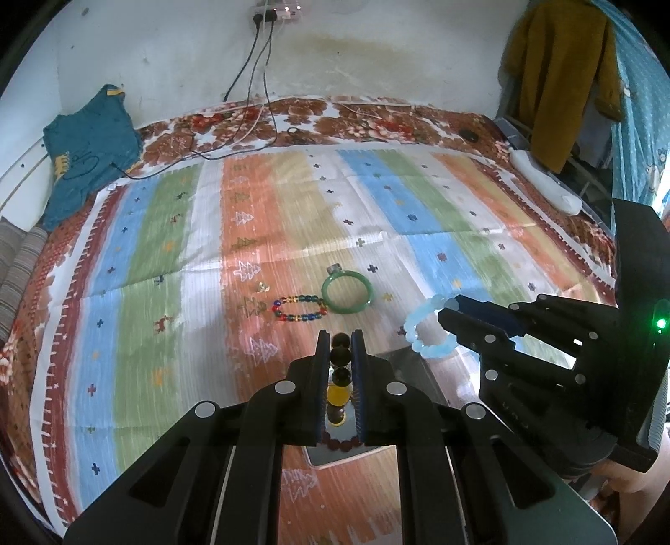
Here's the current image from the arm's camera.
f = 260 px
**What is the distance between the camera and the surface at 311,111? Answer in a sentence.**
In this image, the depth of the surface at 311,111 is roughly 790 millimeters.

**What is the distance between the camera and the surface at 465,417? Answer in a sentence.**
In this image, the depth of the surface at 465,417 is roughly 60 millimeters.

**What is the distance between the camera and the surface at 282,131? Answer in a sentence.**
In this image, the depth of the surface at 282,131 is roughly 715 millimeters.

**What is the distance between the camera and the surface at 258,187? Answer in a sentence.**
In this image, the depth of the surface at 258,187 is roughly 513 millimeters.

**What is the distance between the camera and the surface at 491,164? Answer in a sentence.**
In this image, the depth of the surface at 491,164 is roughly 823 millimeters.

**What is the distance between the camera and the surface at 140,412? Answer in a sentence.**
In this image, the depth of the surface at 140,412 is roughly 208 millimeters.

